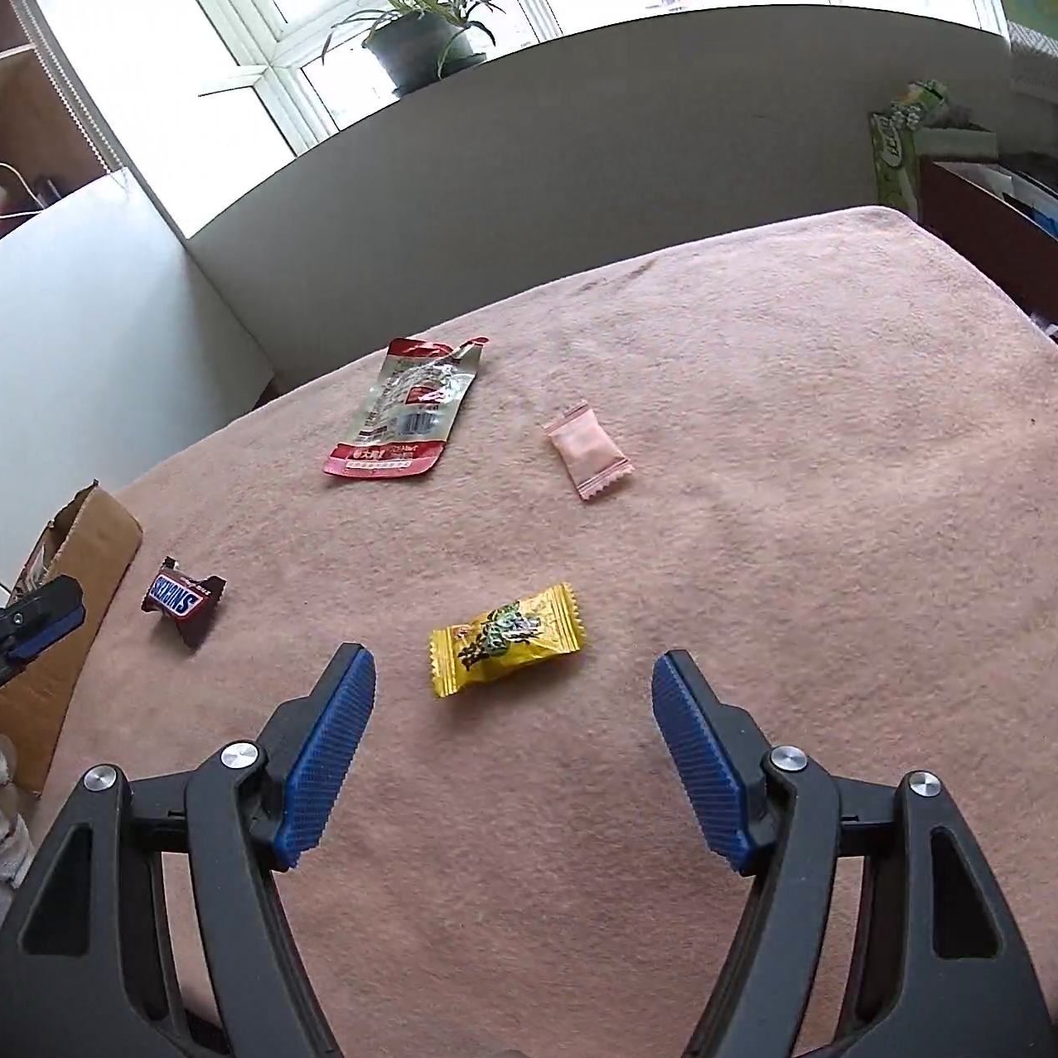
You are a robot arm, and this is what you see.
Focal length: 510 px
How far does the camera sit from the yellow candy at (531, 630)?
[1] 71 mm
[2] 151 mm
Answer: 2
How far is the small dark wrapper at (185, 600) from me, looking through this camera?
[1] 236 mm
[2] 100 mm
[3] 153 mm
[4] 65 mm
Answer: 1
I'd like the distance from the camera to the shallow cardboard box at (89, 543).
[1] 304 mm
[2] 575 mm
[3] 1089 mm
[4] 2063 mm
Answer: 1
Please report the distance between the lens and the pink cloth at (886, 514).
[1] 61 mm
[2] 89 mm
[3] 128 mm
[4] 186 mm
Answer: 3
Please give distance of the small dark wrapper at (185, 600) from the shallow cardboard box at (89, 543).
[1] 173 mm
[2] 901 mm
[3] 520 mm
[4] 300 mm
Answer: 1
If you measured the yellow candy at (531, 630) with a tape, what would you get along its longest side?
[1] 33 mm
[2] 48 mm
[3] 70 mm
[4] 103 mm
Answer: 2
